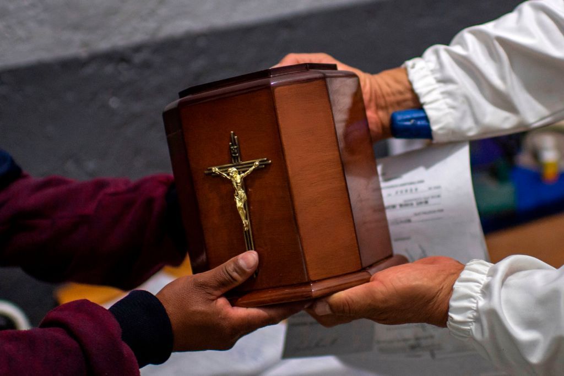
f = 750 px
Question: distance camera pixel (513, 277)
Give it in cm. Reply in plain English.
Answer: In camera coordinates, pixel (513, 277) has a depth of 66.6 cm.

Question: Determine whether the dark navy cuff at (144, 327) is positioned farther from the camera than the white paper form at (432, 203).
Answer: no

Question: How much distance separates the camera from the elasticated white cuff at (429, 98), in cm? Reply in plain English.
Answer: The elasticated white cuff at (429, 98) appears at a camera distance of 80.7 cm.

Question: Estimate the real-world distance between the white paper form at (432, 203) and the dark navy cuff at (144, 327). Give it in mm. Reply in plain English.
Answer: As the crow flies, the white paper form at (432, 203) to the dark navy cuff at (144, 327) is 336 mm.

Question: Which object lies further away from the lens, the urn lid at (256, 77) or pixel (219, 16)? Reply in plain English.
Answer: Depth comparison of the urn lid at (256, 77) and pixel (219, 16): the farther is pixel (219, 16).

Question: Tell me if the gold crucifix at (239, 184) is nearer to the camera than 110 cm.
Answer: yes

